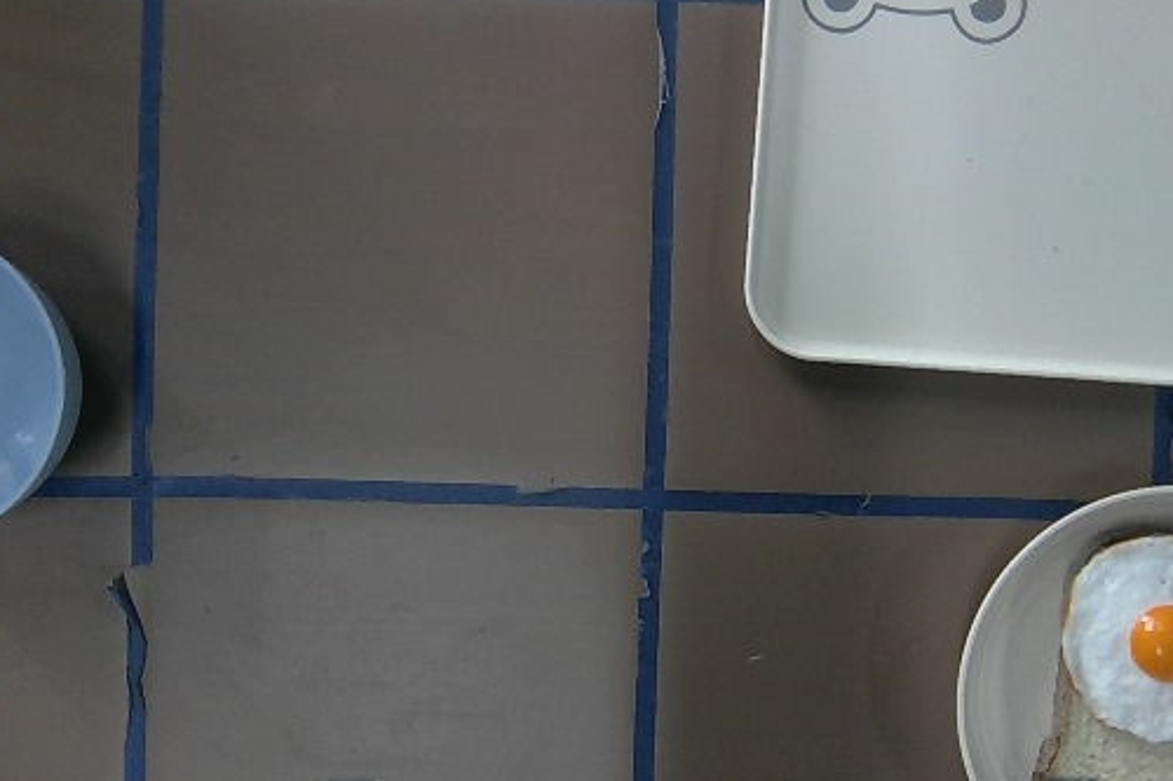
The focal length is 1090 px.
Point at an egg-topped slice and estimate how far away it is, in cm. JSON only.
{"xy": [1164, 620], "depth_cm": 48.2}
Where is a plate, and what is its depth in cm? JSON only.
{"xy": [1009, 667], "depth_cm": 50.8}
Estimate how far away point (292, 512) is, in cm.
51.2
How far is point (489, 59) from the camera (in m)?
0.508
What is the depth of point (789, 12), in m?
0.506
